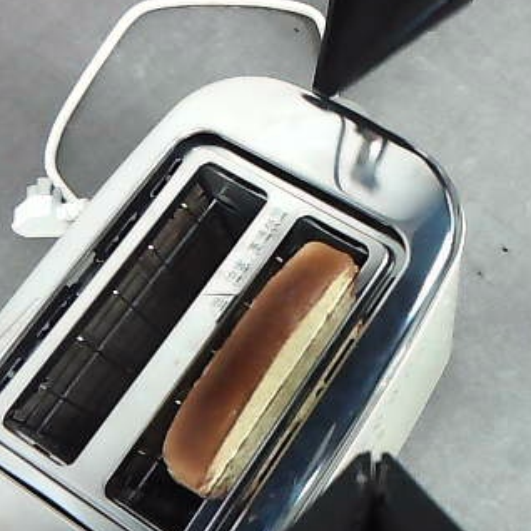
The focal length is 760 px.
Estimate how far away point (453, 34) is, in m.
0.573
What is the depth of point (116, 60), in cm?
58.5
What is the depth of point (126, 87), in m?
0.575
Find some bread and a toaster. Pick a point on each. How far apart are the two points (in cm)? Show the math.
Bread: pixel (247, 386), depth ≈ 27.6 cm
Toaster: pixel (44, 500), depth ≈ 29.6 cm
Difference across the image ≈ 9.4 cm
Depth difference = 29.6 - 27.6 = 2.0 cm
Distance = √(difference across the image² + depth difference²) = √(9.4² + 2.0²) = 9.6 cm
